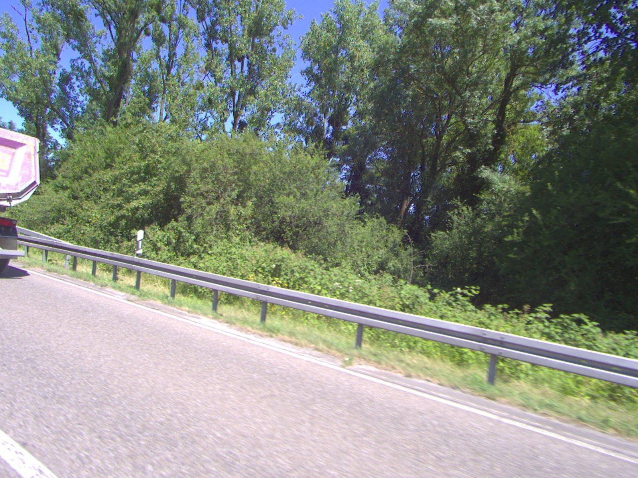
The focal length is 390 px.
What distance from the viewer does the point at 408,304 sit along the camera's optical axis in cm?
889

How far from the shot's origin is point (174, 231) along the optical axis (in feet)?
45.6

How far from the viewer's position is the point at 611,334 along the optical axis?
28.3ft

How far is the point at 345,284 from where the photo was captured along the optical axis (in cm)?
1046

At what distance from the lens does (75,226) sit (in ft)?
56.0

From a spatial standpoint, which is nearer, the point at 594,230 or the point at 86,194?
the point at 594,230

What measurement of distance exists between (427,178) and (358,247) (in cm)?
1349

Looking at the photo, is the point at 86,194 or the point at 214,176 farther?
the point at 86,194

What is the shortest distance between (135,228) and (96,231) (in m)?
2.24

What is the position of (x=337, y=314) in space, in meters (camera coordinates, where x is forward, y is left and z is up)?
(6.53, -0.30, -1.22)

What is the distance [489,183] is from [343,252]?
42.3 ft

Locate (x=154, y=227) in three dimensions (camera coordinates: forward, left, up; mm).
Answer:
(14111, 5925, 397)

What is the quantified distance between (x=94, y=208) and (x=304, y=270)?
11.7 metres

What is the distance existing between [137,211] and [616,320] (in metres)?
16.1

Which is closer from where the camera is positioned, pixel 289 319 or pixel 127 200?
pixel 289 319

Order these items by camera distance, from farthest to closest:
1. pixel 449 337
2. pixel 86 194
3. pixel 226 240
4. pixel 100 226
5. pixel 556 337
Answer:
pixel 86 194, pixel 100 226, pixel 226 240, pixel 556 337, pixel 449 337

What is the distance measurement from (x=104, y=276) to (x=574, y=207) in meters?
13.5

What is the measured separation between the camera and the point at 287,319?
896 cm

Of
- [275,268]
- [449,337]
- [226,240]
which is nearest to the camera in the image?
[449,337]

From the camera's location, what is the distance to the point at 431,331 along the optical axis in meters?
5.75

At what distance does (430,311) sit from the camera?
892 centimetres

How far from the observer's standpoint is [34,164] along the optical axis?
7.82 meters

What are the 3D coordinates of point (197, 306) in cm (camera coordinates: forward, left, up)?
(860, 268, -144)
